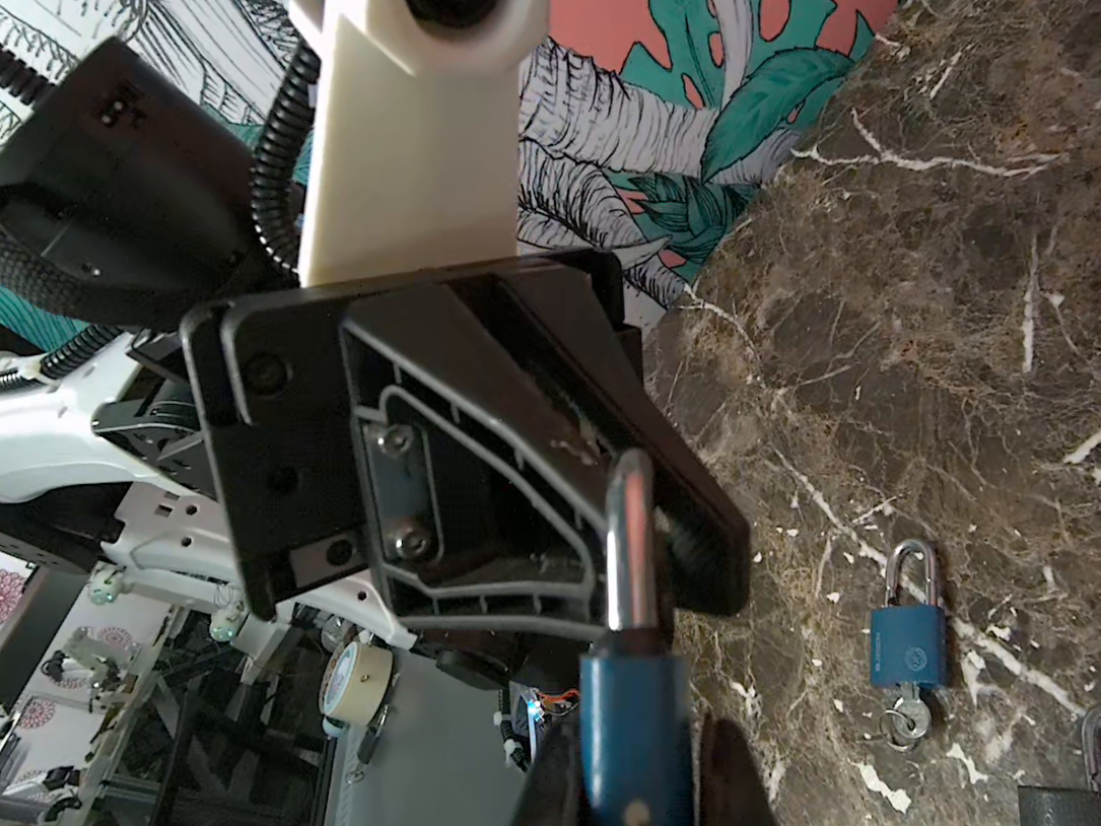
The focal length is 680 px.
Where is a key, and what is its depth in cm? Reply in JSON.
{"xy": [901, 721], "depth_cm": 32.6}
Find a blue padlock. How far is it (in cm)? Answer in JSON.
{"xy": [632, 749], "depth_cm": 7.5}
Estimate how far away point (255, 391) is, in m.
0.13
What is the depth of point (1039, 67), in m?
0.45
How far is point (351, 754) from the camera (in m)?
0.83
